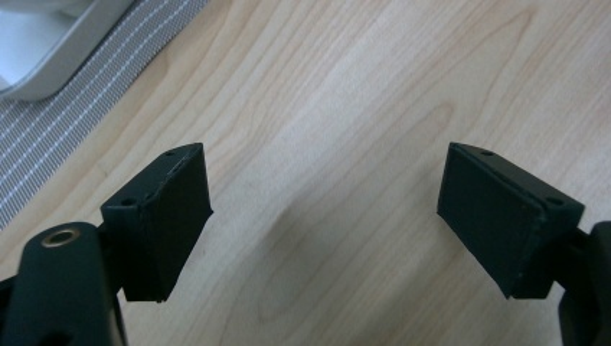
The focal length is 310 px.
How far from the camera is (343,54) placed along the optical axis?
136 mm

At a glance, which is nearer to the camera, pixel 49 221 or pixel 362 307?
pixel 362 307

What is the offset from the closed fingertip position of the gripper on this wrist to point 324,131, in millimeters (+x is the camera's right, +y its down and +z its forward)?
(3, -12, 20)

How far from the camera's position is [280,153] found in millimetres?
130

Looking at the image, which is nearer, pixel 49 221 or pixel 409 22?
pixel 409 22

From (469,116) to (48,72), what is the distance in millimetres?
206

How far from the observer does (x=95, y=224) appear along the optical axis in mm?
144

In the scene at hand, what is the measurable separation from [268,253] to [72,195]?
0.353ft

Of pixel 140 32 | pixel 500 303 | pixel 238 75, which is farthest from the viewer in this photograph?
pixel 140 32

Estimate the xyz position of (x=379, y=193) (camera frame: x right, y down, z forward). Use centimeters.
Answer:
(2.7, 0.8, 11.6)

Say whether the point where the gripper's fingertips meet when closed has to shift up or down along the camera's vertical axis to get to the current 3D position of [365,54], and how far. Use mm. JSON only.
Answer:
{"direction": "up", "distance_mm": 46}

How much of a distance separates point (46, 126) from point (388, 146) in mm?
181

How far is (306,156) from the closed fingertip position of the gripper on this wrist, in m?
0.020

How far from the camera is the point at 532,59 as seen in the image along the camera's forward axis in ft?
0.378

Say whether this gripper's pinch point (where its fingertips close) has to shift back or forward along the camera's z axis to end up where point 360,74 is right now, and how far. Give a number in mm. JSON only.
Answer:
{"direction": "forward", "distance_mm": 23}

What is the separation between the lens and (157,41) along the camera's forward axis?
165 millimetres

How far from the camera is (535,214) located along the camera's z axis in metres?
0.065

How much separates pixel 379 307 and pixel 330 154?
0.058 m

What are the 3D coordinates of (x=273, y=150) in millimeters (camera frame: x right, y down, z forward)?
(-14, -10, 132)

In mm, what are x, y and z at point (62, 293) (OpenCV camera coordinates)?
(-41, 20, 52)

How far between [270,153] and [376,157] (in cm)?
4.4

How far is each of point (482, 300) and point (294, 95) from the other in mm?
103

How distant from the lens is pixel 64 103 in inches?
6.75

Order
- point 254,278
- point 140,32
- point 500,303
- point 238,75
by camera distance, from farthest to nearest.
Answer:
point 140,32
point 238,75
point 254,278
point 500,303

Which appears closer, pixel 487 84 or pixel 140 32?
pixel 487 84

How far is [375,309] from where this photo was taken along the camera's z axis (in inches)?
4.15

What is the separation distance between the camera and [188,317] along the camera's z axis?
121mm
